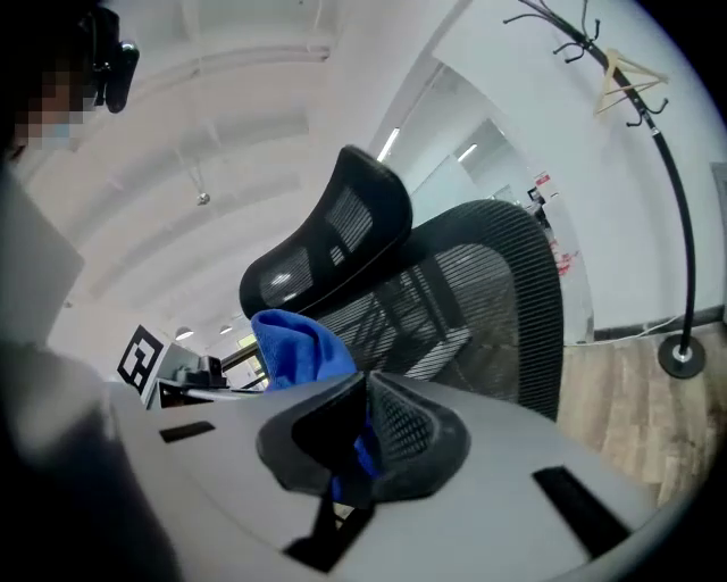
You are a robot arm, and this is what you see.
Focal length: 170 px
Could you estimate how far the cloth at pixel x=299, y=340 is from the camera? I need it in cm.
13.2

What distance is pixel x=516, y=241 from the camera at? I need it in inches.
4.7

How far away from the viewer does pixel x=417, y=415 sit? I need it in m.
0.064

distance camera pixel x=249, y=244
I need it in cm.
397.4

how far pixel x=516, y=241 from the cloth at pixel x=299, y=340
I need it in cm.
20.4

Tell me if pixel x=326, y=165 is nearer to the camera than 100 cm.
no

